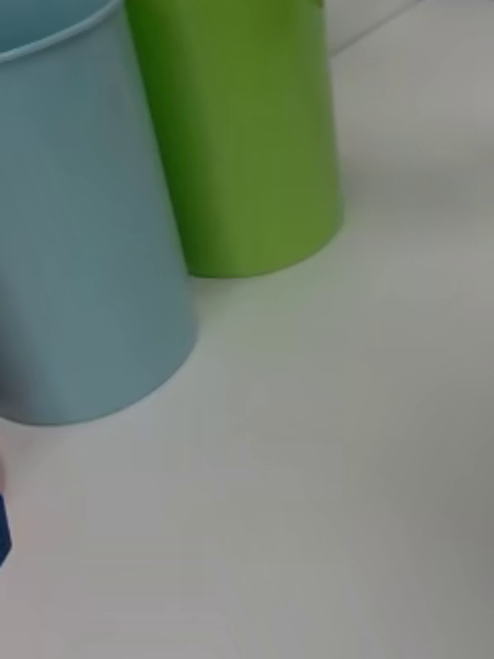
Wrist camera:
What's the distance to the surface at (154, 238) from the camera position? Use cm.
Its depth is about 42.6 centimetres.
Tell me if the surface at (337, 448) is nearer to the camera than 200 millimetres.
nope
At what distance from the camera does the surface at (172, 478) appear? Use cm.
The surface at (172, 478) sits about 41.0 centimetres away.
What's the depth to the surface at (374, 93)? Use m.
It's 0.729 metres away.
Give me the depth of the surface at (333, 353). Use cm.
It's 46.6 centimetres away.
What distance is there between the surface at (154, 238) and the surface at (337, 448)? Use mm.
I'd say 147 millimetres.
